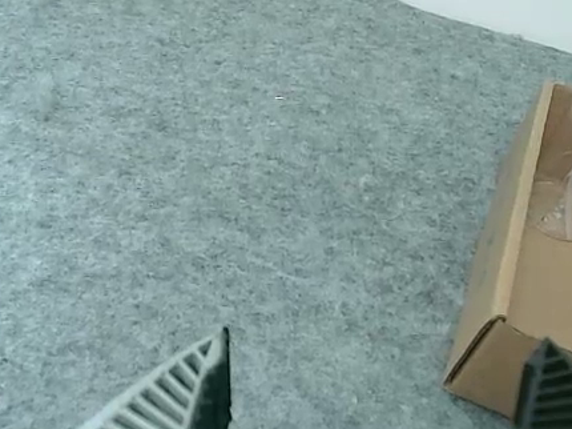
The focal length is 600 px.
| measured depth of pixel x=407, y=272 | 12.1 inches |
| pixel x=355, y=341 camera depth | 10.8 inches |
| depth of pixel x=343, y=95 | 16.5 inches |
| depth of pixel x=425, y=327 | 11.2 inches |
| pixel x=543, y=384 depth estimate | 4.0 inches |
| deeper of pixel x=492, y=407 and pixel x=550, y=361 | Pixel x=492, y=407 |
